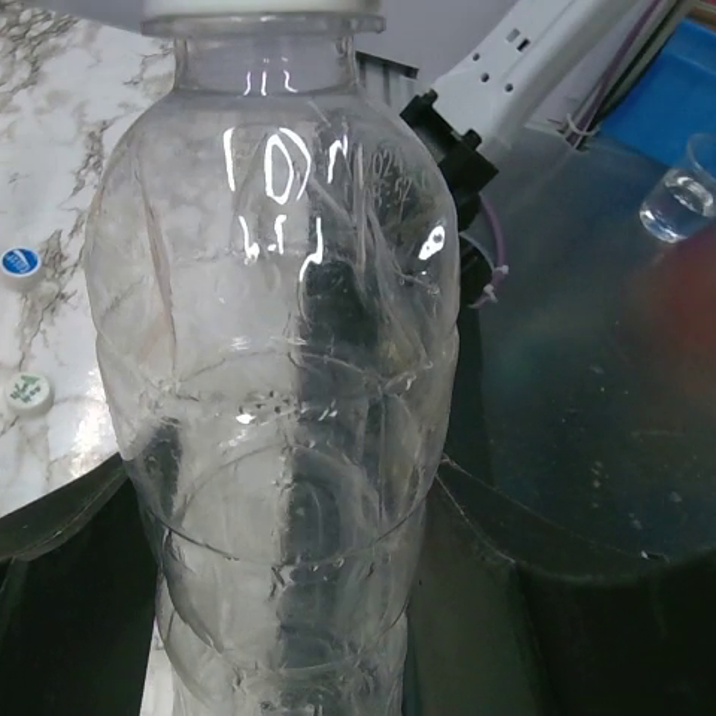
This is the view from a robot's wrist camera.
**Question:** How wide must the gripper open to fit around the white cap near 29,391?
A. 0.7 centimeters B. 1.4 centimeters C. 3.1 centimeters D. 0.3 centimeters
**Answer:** C

